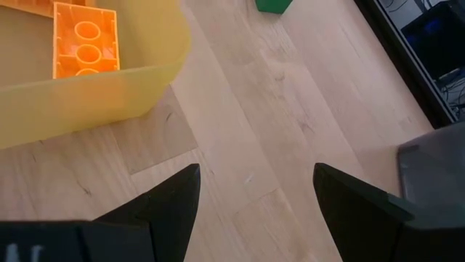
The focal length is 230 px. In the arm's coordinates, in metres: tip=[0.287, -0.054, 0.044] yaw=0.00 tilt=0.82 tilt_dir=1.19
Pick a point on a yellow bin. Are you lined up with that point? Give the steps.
Yellow bin: pixel (51, 108)
Going straight down, the gripper lands at: (219, 188)
Offset right in the picture ≈ -0.087 m
Offset up in the picture ≈ 0.020 m
Picture right, in the arm's axes = (cos(yaw), sin(yaw)) = (cos(0.00), sin(0.00)) = (1.000, 0.000)
Picture up, in the arm's axes = (-sin(yaw), cos(yaw)) = (0.000, 1.000)
Move = offset right · picture right + offset up · picture up = -0.087 · (1.000, 0.000) + 0.020 · (0.000, 1.000) = (-0.087, 0.020) m
New position = tip + move = (0.287, -0.054) + (-0.087, 0.020) = (0.200, -0.034) m
Distance to move = √((-0.087)² + 0.020²) = 0.089 m
Lined up (within 0.02 m)? 0.089 ≥ 0.02, so no
